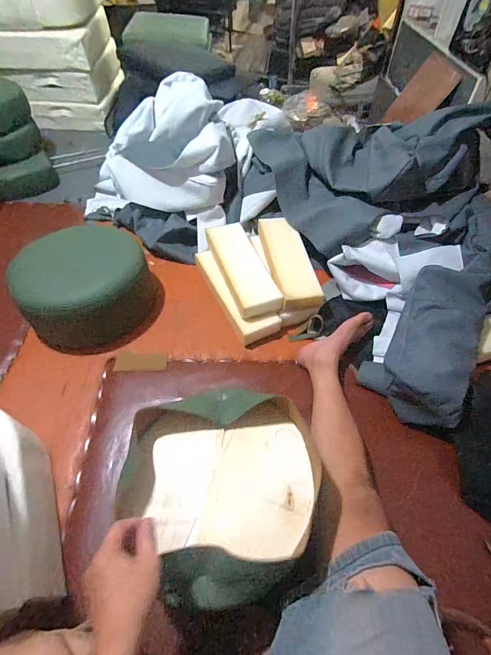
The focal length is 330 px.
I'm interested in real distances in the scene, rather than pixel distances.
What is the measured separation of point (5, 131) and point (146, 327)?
94.7 centimetres

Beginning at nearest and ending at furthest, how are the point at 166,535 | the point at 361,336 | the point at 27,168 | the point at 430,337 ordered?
the point at 166,535 → the point at 430,337 → the point at 361,336 → the point at 27,168

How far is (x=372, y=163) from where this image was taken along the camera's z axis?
94.2cm

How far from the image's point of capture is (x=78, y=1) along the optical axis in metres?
1.329

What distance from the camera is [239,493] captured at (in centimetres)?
59.2

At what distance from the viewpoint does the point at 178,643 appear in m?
0.469

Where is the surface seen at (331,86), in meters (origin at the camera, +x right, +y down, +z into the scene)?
(0.464, -1.294, 1.674)

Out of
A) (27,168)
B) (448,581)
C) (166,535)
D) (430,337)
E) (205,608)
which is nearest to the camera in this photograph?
(205,608)

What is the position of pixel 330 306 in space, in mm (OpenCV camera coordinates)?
(269, -67, 1011)

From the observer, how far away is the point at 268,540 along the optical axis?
533mm

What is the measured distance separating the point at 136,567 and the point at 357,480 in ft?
1.325

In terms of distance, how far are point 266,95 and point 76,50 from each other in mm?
941

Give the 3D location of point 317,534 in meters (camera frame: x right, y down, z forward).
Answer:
(0.126, 0.349, 0.568)

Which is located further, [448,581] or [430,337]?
[430,337]

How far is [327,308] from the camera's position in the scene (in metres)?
0.974

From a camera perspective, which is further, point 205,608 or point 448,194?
point 448,194

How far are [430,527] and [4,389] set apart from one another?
1.034m

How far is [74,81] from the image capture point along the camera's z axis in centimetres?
140.8

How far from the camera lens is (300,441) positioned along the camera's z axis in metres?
0.610

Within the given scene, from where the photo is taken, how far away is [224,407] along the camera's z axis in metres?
0.660

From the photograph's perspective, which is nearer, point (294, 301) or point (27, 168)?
point (294, 301)

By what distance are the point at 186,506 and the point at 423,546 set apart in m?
0.502

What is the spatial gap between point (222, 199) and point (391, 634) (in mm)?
1086
